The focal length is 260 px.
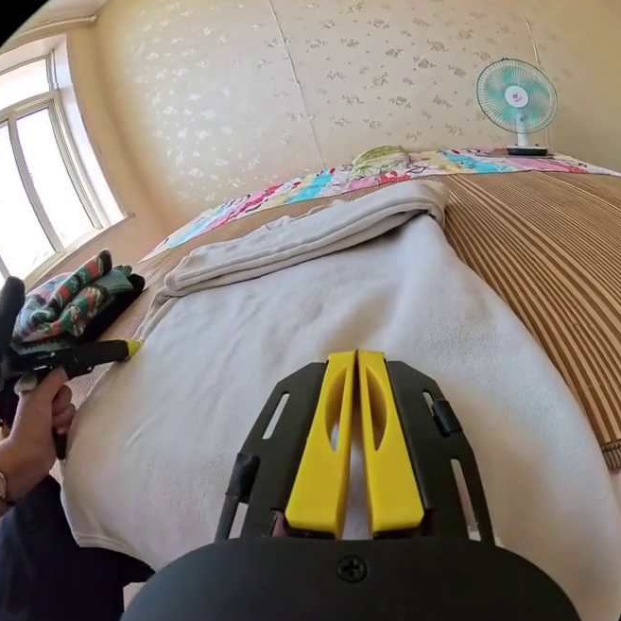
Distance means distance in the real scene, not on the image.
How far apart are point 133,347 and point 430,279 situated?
1.436 ft

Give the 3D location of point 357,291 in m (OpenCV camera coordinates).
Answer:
(0.051, -0.022, 0.290)

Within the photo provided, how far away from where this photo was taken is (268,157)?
6.155ft

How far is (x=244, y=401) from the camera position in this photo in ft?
0.67

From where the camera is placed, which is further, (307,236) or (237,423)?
(307,236)

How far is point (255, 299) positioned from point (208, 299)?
12.4cm

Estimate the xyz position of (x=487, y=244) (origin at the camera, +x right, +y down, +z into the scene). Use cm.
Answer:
(24.8, -10.7, 32.8)

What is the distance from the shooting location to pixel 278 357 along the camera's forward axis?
236 mm

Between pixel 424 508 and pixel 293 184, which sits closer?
pixel 424 508

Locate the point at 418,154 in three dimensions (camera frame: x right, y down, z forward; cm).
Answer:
(63.7, -103.2, 149.0)

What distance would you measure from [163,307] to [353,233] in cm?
38.7

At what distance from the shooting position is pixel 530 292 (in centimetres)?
21.9

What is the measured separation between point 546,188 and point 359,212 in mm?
597

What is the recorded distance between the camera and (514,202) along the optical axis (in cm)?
45.9

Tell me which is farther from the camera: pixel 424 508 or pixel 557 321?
pixel 557 321

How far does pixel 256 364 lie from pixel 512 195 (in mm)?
687

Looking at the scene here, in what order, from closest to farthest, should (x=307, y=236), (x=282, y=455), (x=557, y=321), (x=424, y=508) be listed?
(x=424, y=508) → (x=282, y=455) → (x=557, y=321) → (x=307, y=236)

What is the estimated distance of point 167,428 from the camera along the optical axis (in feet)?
0.69

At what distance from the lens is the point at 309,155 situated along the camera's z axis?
5.891 feet

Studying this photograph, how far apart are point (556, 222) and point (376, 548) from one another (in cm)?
56.5

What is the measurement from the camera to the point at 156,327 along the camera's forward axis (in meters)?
0.43

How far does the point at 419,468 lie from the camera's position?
59 mm

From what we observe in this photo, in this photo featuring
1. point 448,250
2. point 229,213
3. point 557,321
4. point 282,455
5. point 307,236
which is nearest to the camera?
point 282,455
